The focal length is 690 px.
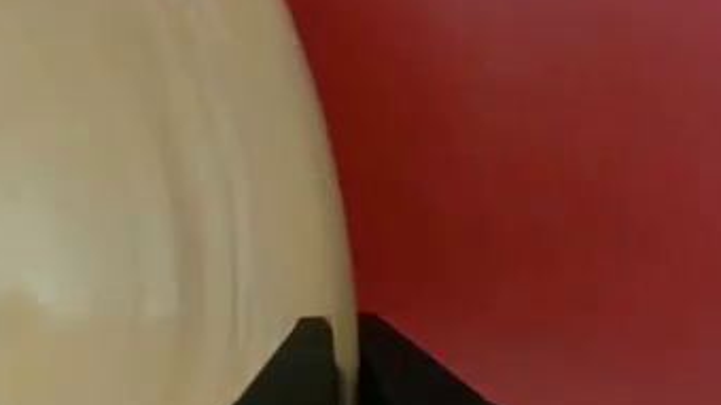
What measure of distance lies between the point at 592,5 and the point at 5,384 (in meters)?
0.14

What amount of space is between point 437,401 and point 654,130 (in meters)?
0.06

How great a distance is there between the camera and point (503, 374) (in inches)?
5.10

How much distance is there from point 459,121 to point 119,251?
0.227 feet

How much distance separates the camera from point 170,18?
0.392ft

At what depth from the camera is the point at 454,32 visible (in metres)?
0.12

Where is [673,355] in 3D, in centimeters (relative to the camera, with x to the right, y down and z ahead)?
(5.1, 2.6, 12.1)

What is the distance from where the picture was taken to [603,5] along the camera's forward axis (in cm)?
11.5

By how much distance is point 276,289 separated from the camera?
125 millimetres

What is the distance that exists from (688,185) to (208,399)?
0.304 ft

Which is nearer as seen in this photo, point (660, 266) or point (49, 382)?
point (660, 266)

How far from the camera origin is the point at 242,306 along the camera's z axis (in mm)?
127

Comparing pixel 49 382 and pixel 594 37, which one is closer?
pixel 594 37

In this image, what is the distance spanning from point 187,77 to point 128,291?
45 millimetres

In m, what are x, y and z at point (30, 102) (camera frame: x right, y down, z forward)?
(-0.065, -0.020, 0.129)

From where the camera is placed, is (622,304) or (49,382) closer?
(622,304)

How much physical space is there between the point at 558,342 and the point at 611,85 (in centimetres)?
4.4

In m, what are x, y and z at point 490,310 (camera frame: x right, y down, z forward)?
(0.023, 0.020, 0.128)

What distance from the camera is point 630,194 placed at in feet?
0.39

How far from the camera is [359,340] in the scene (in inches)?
3.73

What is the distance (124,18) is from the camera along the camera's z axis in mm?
120
